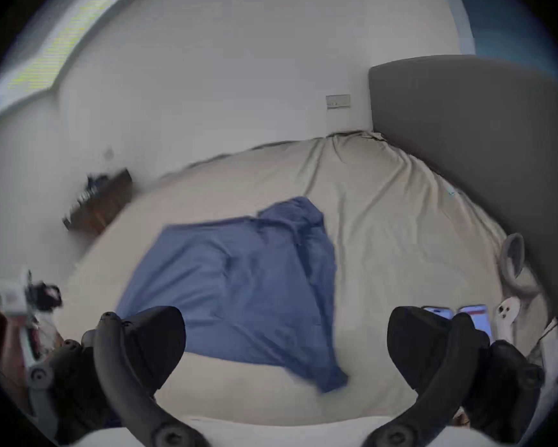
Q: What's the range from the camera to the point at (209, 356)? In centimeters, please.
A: About 28.4 cm from the camera.
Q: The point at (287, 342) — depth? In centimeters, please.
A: Maybe 27.7 cm.
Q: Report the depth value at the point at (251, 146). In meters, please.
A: Its depth is about 1.311 m.
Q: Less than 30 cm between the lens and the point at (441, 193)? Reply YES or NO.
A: NO.
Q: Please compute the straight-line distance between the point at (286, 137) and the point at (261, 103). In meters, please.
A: Roughly 0.315 m in a straight line.
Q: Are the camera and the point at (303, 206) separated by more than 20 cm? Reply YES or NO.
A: YES.
